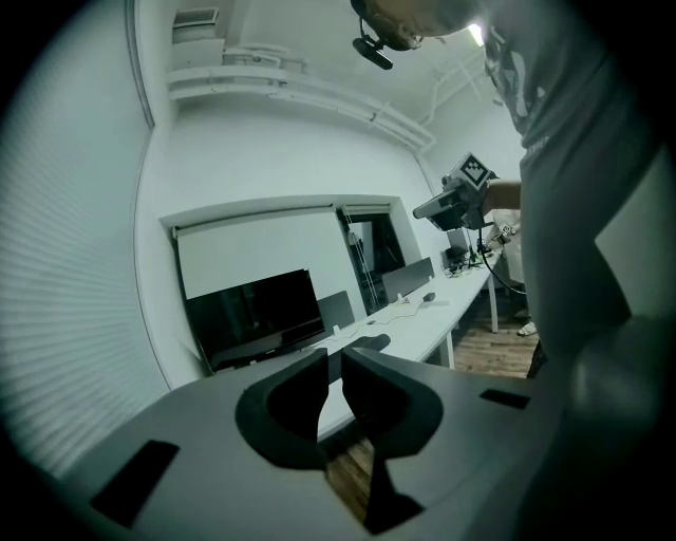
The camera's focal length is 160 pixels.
(1) distance camera the spot at pixel (194, 201)
Tell me briefly.
Solution: The distance between the lens and the spot at pixel (194, 201) is 77.6cm.
(2) Tell me how far it is between the spot at pixel (271, 368) and the spot at pixel (194, 201). Tell me briefly.
Solution: The spot at pixel (271, 368) and the spot at pixel (194, 201) sit about 123.2cm from each other.
(3) depth of the spot at pixel (265, 198)
Tell me briefly.
Solution: The spot at pixel (265, 198) appears at a camera distance of 100.4cm.
